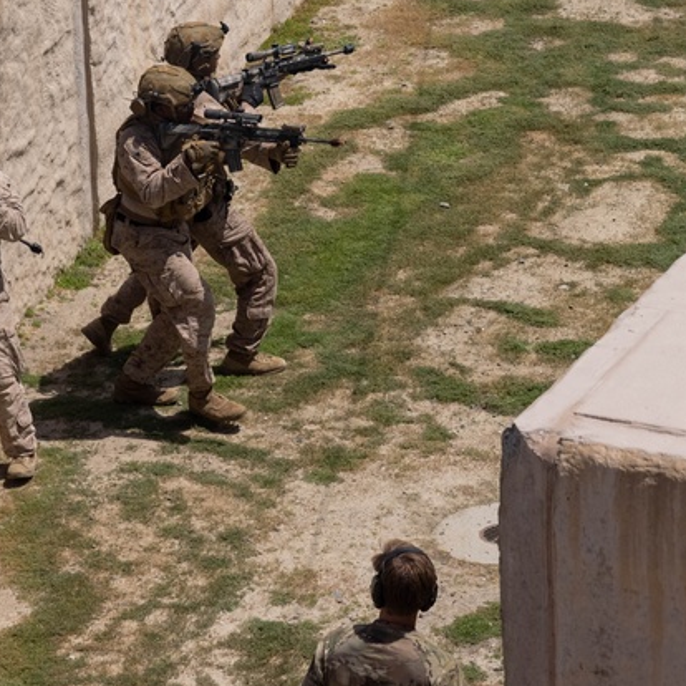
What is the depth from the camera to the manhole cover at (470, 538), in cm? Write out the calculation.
Edge pixels: (434, 534), (497, 534)
Actual span across the view ≈ 25.2 cm
Apparent span = 497 - 434 = 63 px
Focal length ≈ 4480 px
Depth = focal length · actual span / apparent span = 4480 · 25.2 / 63 = 1792.0 cm
